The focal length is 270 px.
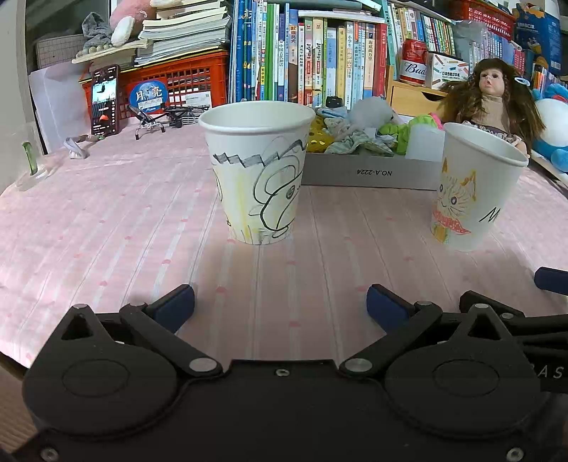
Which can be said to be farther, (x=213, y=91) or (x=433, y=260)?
(x=213, y=91)

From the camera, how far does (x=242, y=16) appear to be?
0.434m

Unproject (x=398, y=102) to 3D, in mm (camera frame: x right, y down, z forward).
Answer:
(279, -291, 549)

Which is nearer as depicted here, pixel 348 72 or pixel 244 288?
pixel 244 288

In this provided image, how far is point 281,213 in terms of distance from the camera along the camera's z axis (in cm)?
18.3

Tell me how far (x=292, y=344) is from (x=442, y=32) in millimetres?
794

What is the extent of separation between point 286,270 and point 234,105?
129 mm

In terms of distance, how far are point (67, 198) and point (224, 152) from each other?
0.255 metres

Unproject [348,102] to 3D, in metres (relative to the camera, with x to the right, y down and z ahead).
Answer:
(0.162, -0.301, 0.595)

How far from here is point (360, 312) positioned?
0.145m

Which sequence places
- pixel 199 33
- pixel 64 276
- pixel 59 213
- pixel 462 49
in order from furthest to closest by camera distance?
pixel 462 49 → pixel 199 33 → pixel 59 213 → pixel 64 276

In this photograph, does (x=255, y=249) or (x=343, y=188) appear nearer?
(x=255, y=249)

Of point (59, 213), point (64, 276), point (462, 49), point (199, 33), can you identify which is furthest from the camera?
point (462, 49)

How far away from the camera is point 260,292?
0.159 m

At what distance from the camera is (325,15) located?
0.454 metres

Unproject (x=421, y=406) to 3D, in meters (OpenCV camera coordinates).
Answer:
(0.029, 0.038, 0.040)

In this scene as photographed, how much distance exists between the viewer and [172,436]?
0.115 ft

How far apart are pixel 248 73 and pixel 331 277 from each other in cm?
51.4

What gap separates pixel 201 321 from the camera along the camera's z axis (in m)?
0.140

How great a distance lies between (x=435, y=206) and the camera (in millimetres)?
200

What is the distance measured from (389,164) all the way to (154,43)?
0.543 metres

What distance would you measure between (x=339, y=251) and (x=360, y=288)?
0.036 metres

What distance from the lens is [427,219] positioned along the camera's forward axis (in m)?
0.220
